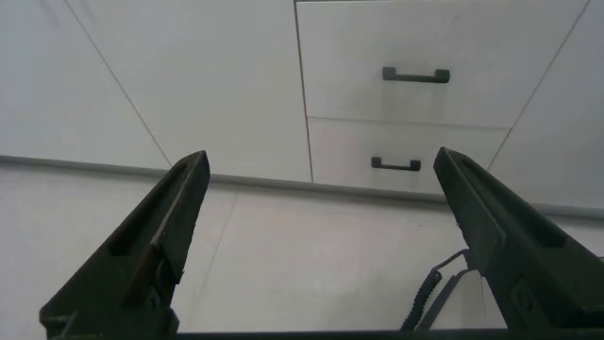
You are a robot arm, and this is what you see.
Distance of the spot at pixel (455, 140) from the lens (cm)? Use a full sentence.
From where the picture was taken, the spot at pixel (455, 140) is about 57.8 cm away.
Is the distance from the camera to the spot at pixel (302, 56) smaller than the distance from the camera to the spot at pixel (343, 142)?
Yes.
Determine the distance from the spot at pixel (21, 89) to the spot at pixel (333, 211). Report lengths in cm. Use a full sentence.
As the crow flies, the spot at pixel (21, 89) to the spot at pixel (333, 211) is 76.8 cm.
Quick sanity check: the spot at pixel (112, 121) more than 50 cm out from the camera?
Yes.
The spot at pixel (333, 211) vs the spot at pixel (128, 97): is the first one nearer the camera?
No.
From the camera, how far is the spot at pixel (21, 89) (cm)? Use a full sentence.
The camera sees the spot at pixel (21, 89) at a depth of 66.6 cm.
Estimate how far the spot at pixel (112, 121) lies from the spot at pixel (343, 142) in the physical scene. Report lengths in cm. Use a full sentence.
The spot at pixel (343, 142) and the spot at pixel (112, 121) are 52.2 cm apart.
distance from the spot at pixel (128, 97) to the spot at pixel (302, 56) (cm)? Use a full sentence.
The actual distance between the spot at pixel (128, 97) and the spot at pixel (302, 56) is close to 38.5 cm.
